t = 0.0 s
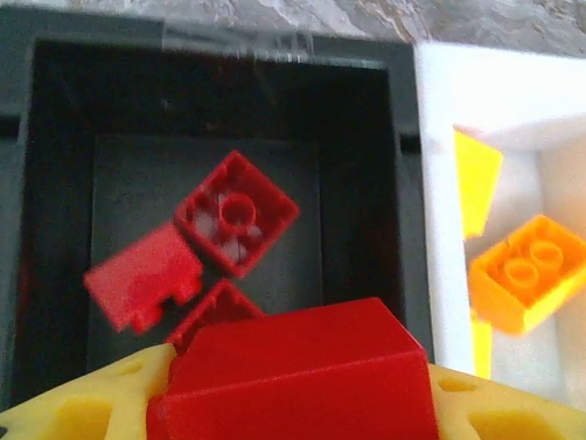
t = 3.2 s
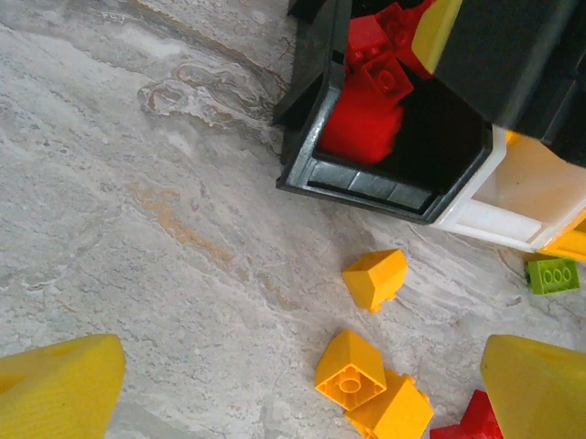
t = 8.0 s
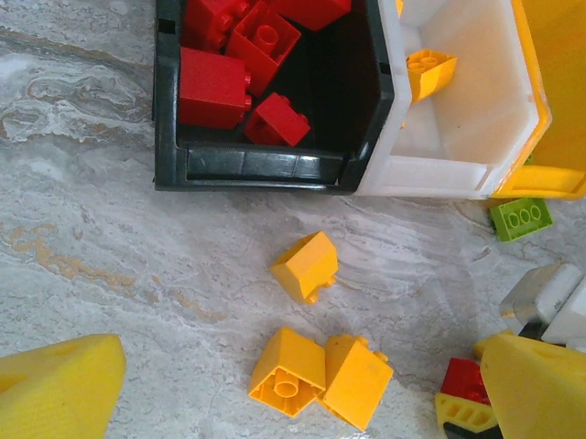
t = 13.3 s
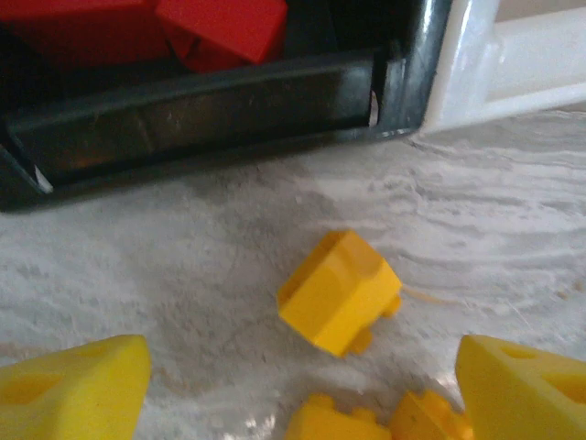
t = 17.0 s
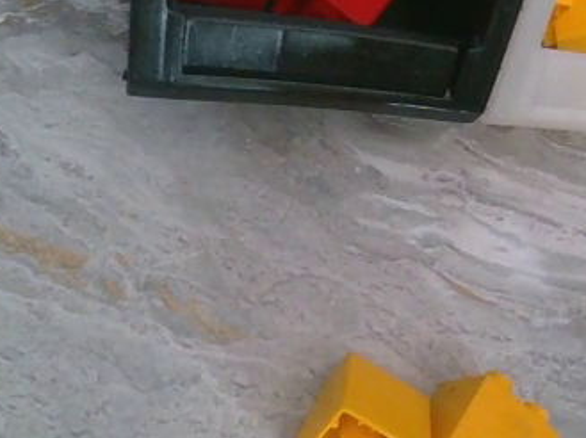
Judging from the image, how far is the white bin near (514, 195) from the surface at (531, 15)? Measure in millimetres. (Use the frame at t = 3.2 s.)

247 mm.

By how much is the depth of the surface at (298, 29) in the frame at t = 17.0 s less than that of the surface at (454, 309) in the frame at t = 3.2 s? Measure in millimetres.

81 mm.

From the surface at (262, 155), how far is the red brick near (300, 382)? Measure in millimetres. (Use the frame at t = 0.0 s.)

160 mm.

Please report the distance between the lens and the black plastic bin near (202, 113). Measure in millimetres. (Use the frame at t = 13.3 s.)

89 mm.

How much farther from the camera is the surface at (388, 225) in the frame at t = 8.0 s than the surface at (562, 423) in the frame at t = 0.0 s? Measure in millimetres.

207 mm.

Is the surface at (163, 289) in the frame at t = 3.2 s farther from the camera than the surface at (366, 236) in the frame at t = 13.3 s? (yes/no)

Yes.

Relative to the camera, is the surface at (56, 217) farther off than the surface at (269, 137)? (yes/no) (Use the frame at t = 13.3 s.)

Yes.

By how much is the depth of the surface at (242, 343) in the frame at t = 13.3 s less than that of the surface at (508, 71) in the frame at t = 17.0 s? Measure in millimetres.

103 mm.

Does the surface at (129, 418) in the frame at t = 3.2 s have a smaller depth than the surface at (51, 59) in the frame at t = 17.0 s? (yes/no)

Yes.

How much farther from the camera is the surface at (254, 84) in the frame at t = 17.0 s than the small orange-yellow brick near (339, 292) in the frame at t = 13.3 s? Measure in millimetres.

114 mm.

